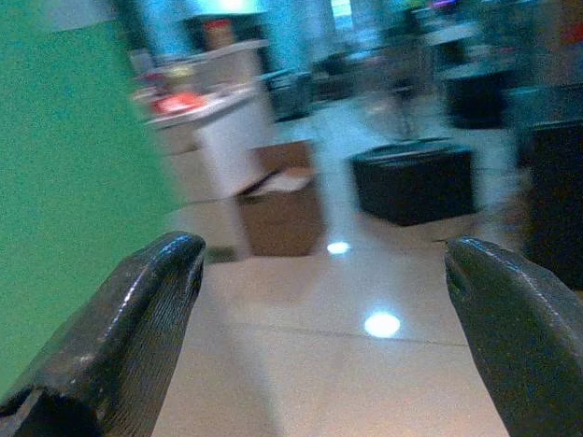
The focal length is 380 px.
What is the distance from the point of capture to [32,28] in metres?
0.370

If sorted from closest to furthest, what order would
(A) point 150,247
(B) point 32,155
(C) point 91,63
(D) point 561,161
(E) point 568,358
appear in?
(E) point 568,358
(A) point 150,247
(B) point 32,155
(C) point 91,63
(D) point 561,161

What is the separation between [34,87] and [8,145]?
66 millimetres

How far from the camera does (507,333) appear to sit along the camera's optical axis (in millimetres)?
75

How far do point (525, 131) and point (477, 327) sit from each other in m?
1.042

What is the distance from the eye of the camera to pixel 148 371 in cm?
7.0

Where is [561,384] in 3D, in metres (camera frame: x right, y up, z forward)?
(0.044, -0.027, 0.061)

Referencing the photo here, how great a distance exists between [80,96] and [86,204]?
11.7 cm

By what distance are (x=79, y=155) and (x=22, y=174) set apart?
0.064 metres

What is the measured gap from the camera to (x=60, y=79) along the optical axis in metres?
0.391

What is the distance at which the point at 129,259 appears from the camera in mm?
81

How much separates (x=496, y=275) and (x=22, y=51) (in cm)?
44.4

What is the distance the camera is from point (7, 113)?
34.3 centimetres

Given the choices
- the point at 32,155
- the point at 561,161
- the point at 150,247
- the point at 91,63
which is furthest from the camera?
the point at 561,161

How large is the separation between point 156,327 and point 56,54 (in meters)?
0.429

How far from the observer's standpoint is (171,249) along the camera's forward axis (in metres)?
0.085

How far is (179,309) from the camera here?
0.085 metres

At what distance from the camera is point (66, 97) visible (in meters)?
0.397

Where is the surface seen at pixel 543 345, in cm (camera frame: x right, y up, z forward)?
(4.3, -2.2, 6.5)

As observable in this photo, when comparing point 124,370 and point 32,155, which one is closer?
point 124,370

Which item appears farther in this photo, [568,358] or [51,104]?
[51,104]

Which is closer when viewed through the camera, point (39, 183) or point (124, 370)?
point (124, 370)

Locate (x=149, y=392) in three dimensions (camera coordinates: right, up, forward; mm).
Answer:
(-27, -33, 72)
